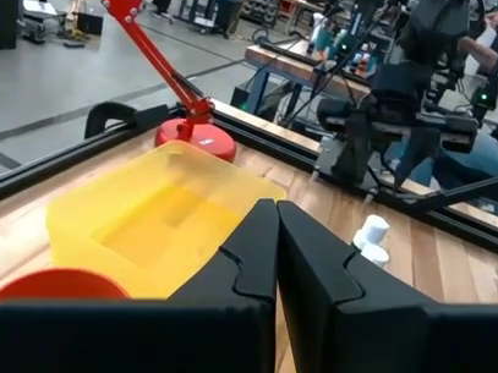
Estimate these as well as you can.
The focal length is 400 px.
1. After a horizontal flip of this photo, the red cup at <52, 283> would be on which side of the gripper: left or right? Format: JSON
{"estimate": "right"}
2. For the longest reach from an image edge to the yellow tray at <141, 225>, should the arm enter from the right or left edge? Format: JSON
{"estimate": "right"}
